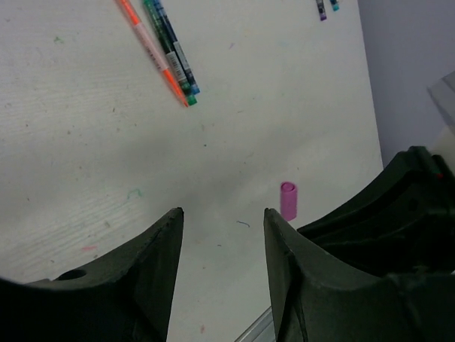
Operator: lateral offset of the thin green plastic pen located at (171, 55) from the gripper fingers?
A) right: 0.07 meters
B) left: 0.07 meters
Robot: B)
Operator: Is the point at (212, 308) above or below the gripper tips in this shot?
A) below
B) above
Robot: A)
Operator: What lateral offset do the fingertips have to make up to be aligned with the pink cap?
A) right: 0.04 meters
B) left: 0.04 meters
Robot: A)
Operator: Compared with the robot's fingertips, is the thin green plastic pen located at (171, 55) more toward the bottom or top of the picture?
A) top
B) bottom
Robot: A)
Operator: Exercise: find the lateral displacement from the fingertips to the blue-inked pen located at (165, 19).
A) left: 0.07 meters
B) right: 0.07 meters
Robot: A)
